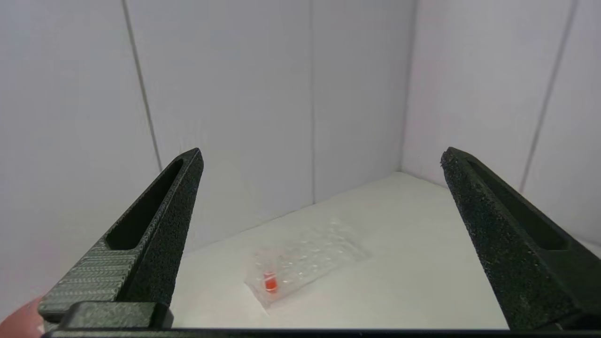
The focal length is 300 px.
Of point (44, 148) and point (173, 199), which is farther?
point (44, 148)

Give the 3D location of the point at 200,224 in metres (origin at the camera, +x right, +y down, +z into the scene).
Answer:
(-0.232, 0.138, 0.722)

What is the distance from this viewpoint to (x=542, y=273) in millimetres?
69

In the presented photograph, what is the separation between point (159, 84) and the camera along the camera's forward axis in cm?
56.8

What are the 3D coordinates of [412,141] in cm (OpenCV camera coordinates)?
(38.9, -8.7, 102.3)

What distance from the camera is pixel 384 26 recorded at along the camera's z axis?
831mm

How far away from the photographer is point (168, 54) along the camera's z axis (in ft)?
1.836

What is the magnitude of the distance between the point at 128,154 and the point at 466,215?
61.1cm

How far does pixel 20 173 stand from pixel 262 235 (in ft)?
1.602

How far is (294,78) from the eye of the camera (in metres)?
0.726

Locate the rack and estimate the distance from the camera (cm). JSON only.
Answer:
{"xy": [309, 256], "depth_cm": 69.9}

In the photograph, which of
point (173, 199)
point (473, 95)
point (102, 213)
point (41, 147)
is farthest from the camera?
point (473, 95)

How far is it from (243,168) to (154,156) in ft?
0.673

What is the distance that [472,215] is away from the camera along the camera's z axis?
0.329 ft

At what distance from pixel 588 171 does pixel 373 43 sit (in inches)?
23.00

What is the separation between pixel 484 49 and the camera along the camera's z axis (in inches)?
30.22

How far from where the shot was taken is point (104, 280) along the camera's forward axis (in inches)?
2.65

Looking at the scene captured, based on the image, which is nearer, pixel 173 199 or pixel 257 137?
pixel 173 199
